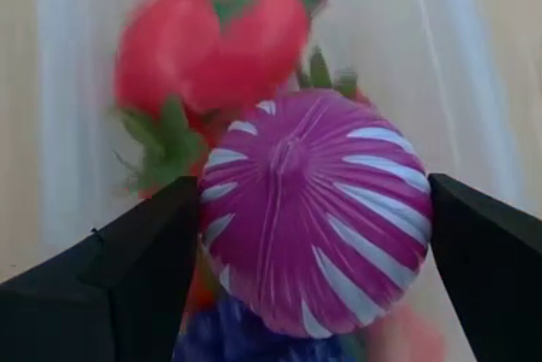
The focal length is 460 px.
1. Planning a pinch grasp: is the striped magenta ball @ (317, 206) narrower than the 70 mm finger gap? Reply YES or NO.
YES.
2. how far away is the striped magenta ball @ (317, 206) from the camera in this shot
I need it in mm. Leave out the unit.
88
